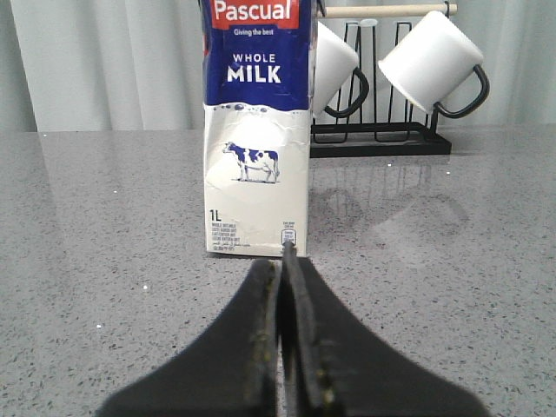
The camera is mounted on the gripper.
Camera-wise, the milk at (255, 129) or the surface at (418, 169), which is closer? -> The milk at (255, 129)
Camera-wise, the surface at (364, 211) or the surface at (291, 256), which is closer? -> The surface at (291, 256)
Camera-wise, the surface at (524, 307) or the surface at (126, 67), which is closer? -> The surface at (524, 307)
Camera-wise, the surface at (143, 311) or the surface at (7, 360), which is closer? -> The surface at (7, 360)
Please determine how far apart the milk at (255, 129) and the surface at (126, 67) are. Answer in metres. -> Approx. 0.497 m
